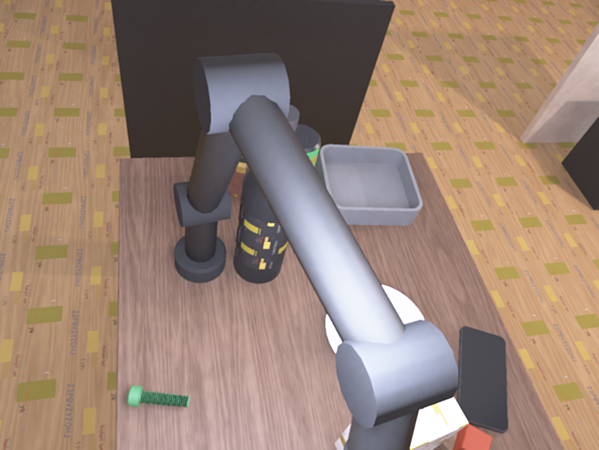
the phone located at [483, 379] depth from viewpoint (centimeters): 72.3
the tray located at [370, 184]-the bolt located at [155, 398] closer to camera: bolt
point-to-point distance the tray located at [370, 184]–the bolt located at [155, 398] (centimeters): 52.8
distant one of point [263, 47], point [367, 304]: point [263, 47]
